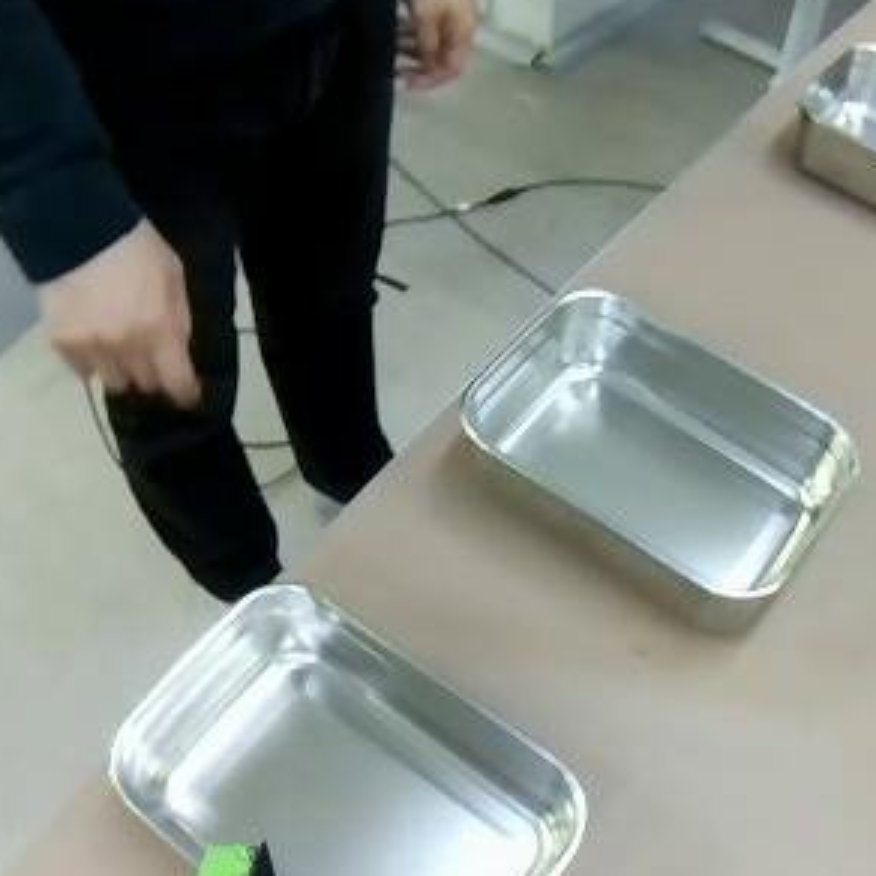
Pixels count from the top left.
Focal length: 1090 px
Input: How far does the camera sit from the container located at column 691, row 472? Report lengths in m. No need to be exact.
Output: 0.59 meters
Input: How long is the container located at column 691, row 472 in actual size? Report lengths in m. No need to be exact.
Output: 0.19 meters
